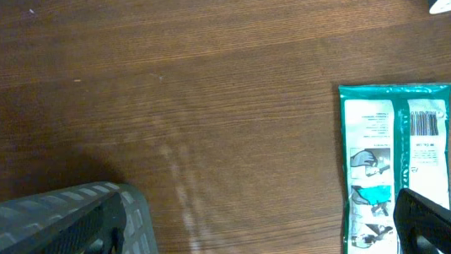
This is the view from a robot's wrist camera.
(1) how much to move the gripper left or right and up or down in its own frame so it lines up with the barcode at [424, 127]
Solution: Shift 20.7 cm right and 10.0 cm down.
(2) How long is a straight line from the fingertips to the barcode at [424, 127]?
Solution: 32.6 cm in a straight line.
